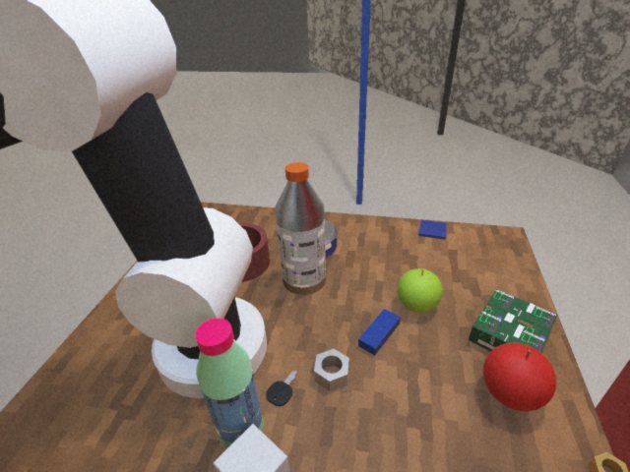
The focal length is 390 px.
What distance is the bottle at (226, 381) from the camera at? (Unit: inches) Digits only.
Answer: 13.0
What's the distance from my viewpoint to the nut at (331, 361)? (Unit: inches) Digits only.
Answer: 18.3
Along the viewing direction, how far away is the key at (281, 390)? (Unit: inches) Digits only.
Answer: 17.4
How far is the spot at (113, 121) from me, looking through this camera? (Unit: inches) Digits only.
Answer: 11.4
